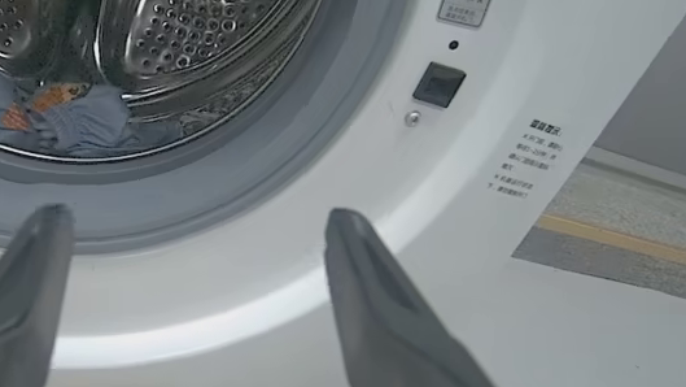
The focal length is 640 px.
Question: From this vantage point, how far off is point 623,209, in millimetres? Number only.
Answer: 1438

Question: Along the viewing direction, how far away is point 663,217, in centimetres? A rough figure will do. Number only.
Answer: 149

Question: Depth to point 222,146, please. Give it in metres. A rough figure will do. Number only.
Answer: 0.38

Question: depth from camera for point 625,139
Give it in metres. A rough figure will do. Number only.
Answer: 1.66

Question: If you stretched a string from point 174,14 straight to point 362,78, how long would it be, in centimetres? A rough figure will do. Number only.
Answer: 34

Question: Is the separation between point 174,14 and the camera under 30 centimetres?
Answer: No

